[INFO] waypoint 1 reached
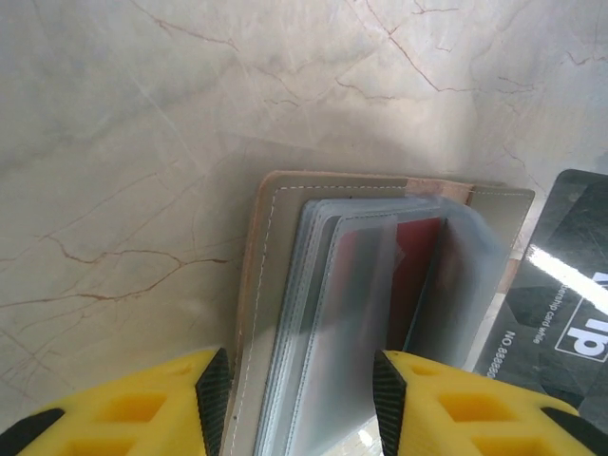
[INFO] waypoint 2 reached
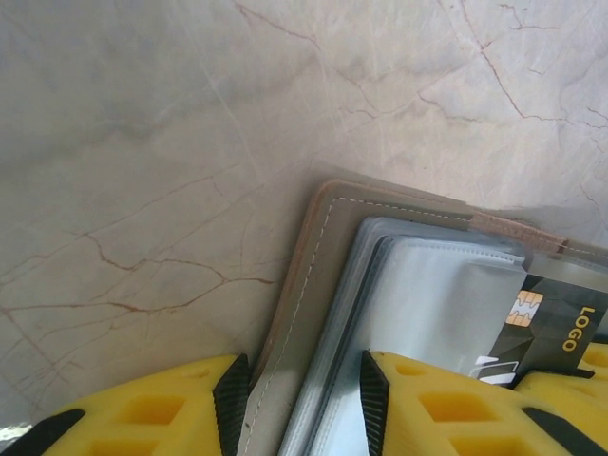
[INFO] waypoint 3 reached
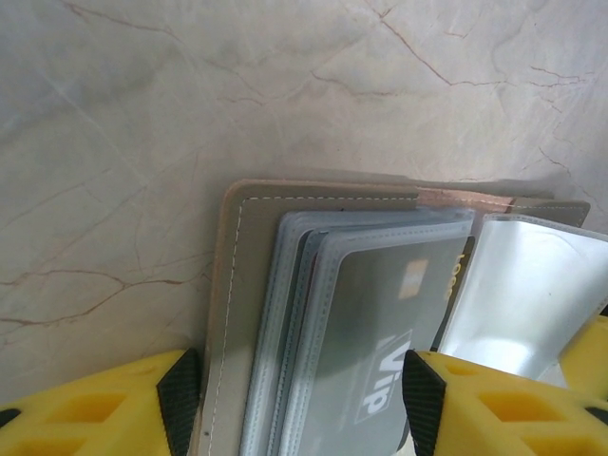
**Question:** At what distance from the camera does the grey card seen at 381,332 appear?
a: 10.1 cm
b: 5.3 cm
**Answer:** a

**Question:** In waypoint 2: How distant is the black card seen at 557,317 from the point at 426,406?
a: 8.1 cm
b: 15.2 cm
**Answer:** a

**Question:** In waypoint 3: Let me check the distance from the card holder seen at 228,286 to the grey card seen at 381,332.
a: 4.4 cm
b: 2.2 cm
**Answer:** a

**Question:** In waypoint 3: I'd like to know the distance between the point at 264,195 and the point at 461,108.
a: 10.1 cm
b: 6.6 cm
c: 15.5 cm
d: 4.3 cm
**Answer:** b

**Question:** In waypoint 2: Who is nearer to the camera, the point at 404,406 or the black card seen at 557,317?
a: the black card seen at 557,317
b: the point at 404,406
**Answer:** b

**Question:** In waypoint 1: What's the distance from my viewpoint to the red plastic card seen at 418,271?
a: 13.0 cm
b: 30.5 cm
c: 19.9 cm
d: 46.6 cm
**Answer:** a

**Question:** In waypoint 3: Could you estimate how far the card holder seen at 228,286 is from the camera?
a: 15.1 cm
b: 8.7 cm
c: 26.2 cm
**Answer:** b

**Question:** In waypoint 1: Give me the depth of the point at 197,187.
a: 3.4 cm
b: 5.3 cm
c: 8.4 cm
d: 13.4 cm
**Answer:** c

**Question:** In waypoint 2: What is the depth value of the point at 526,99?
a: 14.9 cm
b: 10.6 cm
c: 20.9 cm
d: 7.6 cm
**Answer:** b

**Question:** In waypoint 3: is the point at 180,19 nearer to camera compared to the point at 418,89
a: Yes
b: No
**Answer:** a

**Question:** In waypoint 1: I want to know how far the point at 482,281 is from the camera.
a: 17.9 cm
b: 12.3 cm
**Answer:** b

